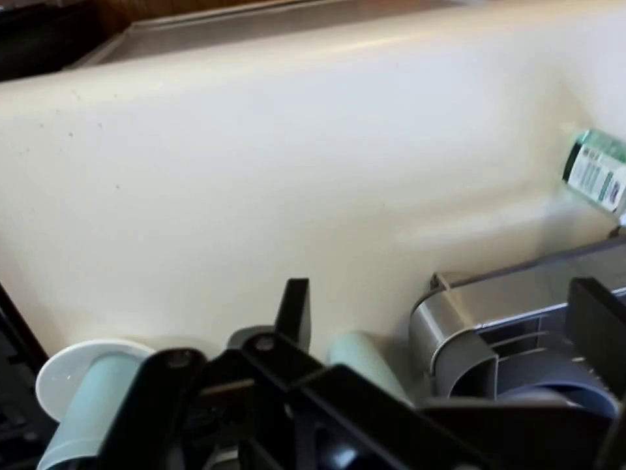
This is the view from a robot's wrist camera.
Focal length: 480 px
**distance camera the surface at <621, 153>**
Maybe 45.4cm.

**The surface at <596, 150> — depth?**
47.1cm from the camera.

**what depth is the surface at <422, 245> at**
54.8cm.

